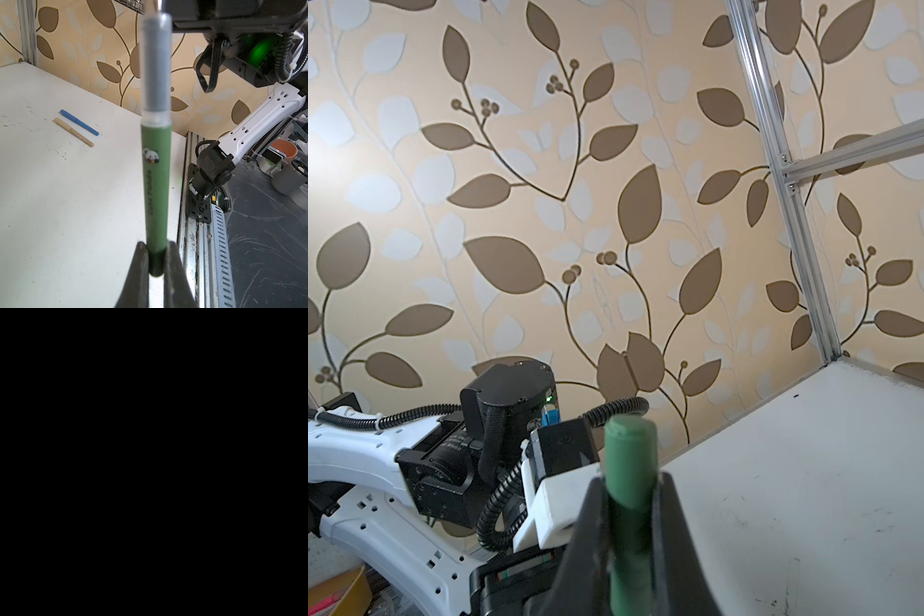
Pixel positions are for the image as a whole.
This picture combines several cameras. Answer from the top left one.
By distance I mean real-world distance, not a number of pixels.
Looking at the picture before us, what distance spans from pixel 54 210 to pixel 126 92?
1.739ft

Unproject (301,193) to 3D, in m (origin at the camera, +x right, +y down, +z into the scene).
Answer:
(0.551, 0.137, 0.631)

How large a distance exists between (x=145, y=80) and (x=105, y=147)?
0.47 metres

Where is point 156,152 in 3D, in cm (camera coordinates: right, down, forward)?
(0.1, 0.0, 6.2)

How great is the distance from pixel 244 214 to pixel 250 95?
0.41 m

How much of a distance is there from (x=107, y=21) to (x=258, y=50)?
605 millimetres

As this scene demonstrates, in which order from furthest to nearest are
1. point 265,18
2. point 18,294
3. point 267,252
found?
1. point 267,252
2. point 18,294
3. point 265,18

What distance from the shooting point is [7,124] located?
44.0 cm

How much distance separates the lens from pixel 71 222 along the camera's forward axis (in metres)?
0.34

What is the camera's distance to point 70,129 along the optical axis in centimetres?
49.6

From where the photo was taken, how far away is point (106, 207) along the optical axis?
1.247ft

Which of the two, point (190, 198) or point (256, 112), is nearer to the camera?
point (256, 112)

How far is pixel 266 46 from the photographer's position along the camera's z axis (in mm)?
181

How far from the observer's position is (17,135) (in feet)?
1.41

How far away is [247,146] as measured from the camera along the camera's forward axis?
1.290ft

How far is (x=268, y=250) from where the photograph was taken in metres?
0.45
